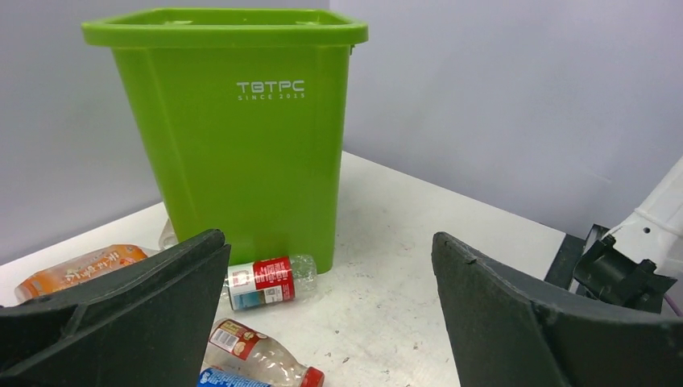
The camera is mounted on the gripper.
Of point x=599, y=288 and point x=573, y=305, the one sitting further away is point x=599, y=288.
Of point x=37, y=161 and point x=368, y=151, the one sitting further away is point x=368, y=151.
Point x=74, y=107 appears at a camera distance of 58.2 cm.
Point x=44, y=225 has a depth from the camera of 61.3 cm.
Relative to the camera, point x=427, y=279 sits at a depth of 57.9 cm.
